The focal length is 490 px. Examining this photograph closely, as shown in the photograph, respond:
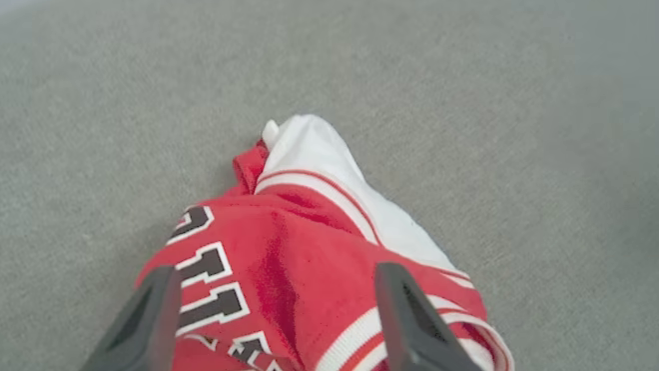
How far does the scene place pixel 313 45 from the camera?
0.363 metres

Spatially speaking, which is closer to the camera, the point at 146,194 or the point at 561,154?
the point at 146,194

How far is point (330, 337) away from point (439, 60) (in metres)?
0.278

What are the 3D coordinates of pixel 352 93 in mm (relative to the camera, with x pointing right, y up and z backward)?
(16, 64, -350)

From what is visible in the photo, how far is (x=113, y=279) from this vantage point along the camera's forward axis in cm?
25.2

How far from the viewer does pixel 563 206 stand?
353mm

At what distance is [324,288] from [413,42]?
270 millimetres

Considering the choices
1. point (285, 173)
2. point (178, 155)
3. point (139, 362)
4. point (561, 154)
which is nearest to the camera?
point (139, 362)

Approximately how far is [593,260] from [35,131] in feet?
1.214

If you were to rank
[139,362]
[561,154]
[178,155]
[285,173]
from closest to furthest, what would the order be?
[139,362] → [285,173] → [178,155] → [561,154]

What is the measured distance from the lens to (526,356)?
0.979 ft

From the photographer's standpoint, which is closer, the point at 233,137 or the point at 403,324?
the point at 403,324

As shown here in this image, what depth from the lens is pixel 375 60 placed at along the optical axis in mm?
370

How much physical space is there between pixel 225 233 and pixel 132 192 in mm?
122

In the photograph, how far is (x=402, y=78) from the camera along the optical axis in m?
0.368

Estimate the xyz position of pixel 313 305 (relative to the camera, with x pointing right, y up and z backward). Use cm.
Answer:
(-0.6, -4.2, -16.9)

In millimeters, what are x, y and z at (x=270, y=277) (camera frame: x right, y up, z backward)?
(-22, -34, -178)

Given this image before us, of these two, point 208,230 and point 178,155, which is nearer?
point 208,230

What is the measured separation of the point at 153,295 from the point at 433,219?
251mm

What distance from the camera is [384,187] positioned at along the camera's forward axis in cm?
32.1

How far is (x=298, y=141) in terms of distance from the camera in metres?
0.257

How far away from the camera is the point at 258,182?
9.67 inches

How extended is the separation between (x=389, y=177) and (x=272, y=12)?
0.519ft
